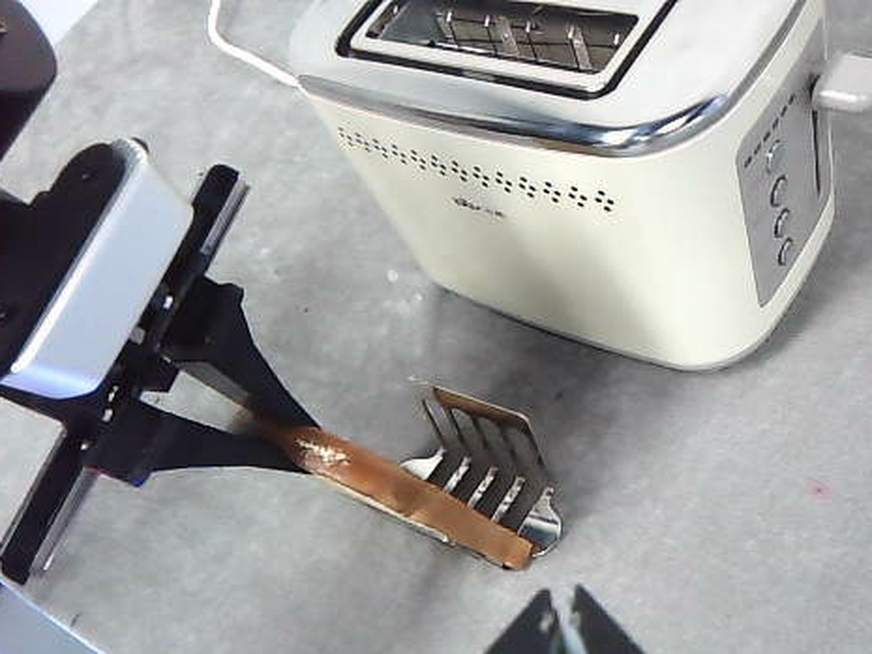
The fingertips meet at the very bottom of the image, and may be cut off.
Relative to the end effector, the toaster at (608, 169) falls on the right.
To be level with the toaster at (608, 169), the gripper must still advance 25cm.
